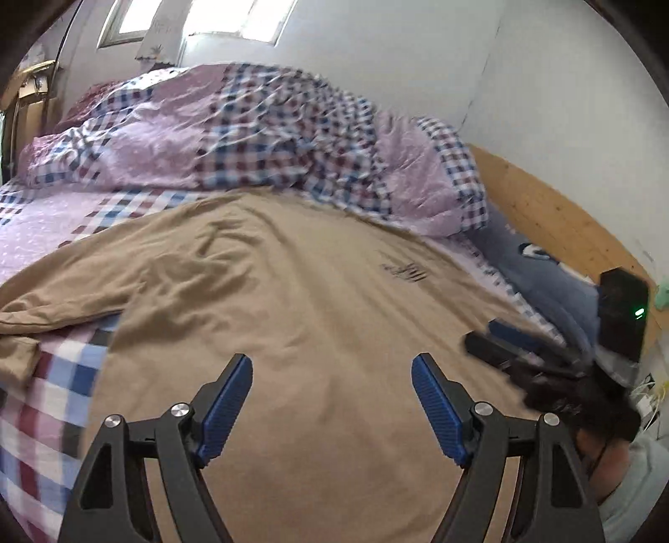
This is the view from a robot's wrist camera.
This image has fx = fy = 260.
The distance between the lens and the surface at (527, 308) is 56.6 cm.
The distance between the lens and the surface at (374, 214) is 64.4 cm.
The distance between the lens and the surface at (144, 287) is 19.0 cm.
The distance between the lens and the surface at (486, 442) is 5.4 cm.
